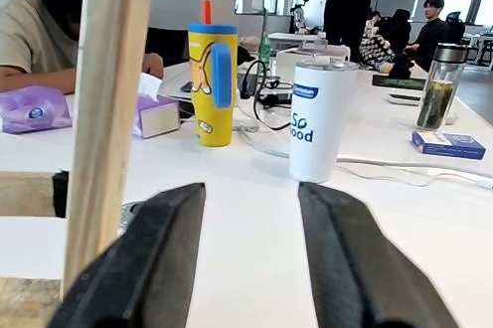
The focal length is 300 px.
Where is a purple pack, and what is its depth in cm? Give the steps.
Pixel: (34, 107)
Edge pixels: (28, 86), (34, 132)
Span in pixels = √((34 − 28)² + (132 − 86)²) = 46 px
Real span ≈ 9.2 cm
Depth = focal length × real span / span in pixels = 300 × 9.2 / 46 = 60.0 cm
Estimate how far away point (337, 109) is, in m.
0.404
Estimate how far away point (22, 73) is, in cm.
81.0
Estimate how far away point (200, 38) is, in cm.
48.1
